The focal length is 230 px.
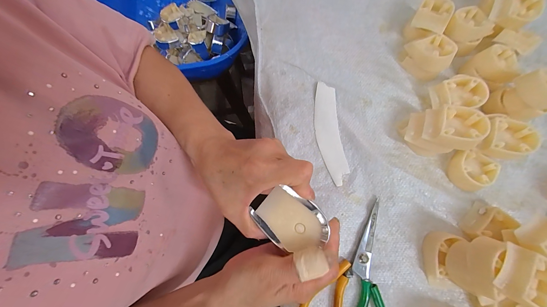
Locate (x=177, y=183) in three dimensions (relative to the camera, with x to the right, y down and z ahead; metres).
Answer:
(-0.107, 0.033, 0.256)

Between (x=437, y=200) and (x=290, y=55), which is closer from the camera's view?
(x=437, y=200)

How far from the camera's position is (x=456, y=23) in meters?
0.35

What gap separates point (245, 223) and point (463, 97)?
34.4 cm

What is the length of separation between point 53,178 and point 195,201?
0.452 ft

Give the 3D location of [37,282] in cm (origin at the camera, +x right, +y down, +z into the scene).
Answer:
(-15.0, 8.3, 14.6)

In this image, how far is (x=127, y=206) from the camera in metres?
0.20

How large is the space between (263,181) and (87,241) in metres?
0.14

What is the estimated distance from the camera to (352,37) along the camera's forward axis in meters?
0.37

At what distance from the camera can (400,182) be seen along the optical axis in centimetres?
30.3

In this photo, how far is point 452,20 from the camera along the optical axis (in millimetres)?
351

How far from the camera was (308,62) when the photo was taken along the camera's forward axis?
35.3 cm

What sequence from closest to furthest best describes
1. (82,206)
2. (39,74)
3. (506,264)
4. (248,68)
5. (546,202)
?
1. (39,74)
2. (82,206)
3. (506,264)
4. (546,202)
5. (248,68)

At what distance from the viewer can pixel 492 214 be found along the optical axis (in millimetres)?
284

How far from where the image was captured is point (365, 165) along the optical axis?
0.32 metres

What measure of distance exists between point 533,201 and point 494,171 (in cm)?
6.3

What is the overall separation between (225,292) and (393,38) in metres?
0.43

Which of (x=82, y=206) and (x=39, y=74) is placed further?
(x=82, y=206)

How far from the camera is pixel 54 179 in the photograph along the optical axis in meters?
0.16

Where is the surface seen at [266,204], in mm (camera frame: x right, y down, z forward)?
(-6, 46, 210)

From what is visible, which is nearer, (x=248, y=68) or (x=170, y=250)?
(x=170, y=250)

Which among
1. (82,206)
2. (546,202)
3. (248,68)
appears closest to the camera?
(82,206)

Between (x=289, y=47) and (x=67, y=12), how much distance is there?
26.4cm
